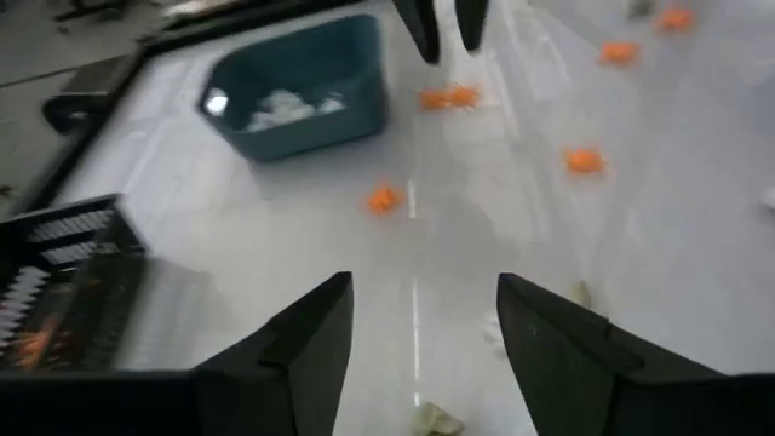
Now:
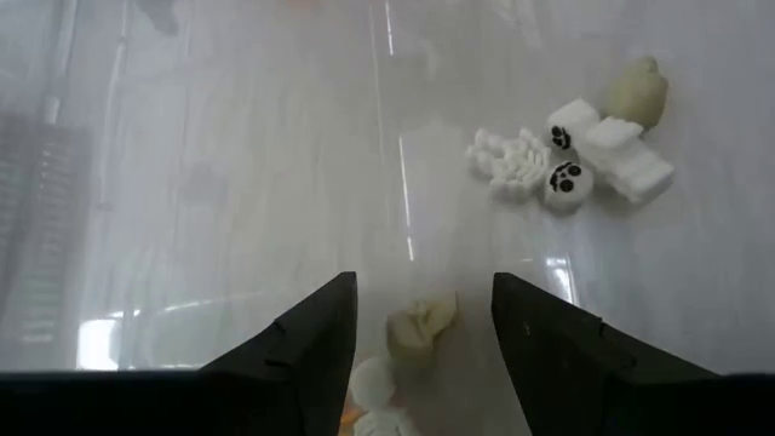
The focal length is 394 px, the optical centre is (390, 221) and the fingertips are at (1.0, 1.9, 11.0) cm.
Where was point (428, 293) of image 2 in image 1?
[439, 403]
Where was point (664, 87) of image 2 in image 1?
[588, 300]
